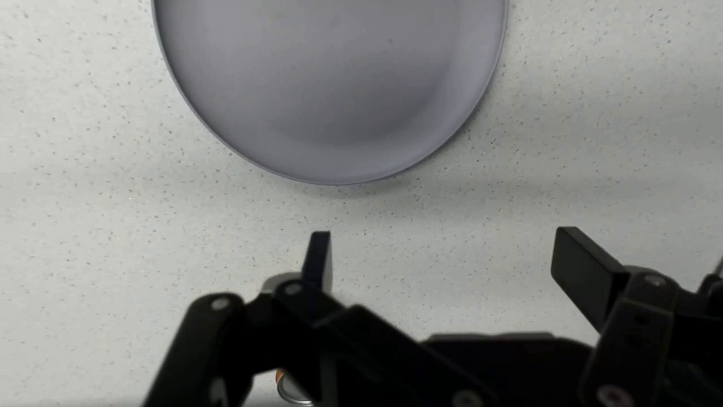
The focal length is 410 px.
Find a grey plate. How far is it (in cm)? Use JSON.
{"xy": [336, 85], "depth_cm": 34.5}
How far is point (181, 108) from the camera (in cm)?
34.2
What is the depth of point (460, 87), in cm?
35.5
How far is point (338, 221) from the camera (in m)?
0.41
